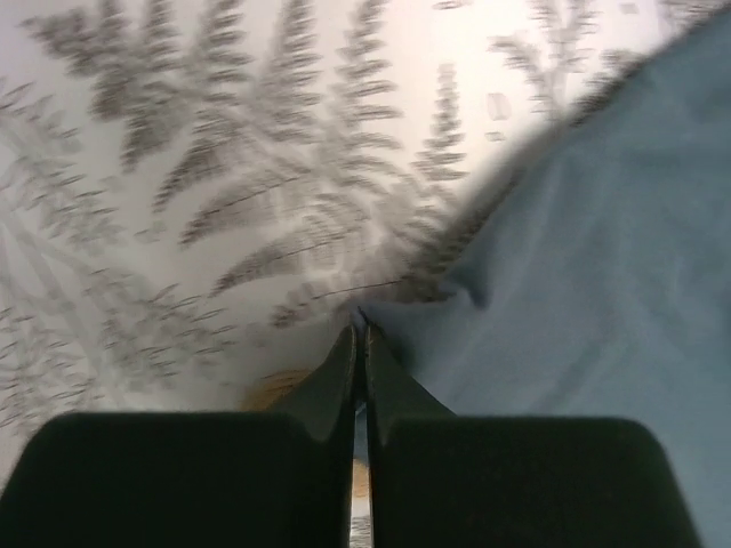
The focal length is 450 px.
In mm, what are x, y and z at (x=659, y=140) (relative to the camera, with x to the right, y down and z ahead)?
(101, -48, 153)

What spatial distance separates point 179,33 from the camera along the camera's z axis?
0.383ft

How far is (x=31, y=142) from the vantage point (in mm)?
116

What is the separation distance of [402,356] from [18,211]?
12.3 cm

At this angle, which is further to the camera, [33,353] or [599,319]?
[599,319]

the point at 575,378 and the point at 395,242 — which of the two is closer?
the point at 395,242

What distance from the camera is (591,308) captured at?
0.174 meters

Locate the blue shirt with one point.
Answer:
(594, 252)

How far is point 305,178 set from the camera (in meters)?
0.137

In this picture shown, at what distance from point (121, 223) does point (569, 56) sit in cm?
14.9

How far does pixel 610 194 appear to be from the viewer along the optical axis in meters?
0.158

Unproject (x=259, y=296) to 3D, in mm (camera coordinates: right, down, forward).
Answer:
(-34, 6, 146)

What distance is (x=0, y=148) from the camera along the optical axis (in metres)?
0.115

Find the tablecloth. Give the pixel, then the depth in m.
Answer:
(173, 171), 0.127 m

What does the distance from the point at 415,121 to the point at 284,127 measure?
0.040 meters

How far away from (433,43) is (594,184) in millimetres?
73

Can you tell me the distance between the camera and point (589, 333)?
0.585 feet

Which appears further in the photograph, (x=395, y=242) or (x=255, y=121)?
(x=395, y=242)

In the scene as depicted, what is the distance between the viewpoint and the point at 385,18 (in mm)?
128
